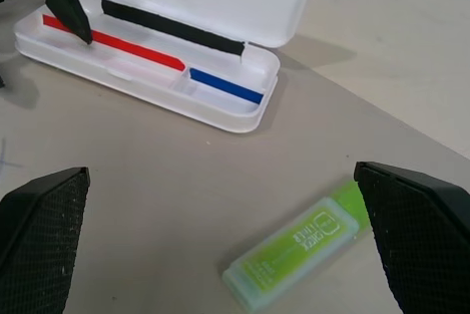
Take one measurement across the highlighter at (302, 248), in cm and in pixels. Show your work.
True size ≈ 2.5 cm
Endpoints: (285, 225), (315, 266)
Size in pixels = sqrt((315 - 285)^2 + (266 - 225)^2) = 51 px
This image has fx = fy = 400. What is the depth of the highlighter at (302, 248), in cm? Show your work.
Distance = focal length * true size / size in pixels = 400 * 2.5 / 51 = 19.6 cm
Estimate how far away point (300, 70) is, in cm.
34.0
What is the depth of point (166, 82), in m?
0.31
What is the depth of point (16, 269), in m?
0.06
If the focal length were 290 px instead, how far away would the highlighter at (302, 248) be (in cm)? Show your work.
Distance = focal length * true size / size in pixels = 290 * 2.5 / 51 = 14.2 cm
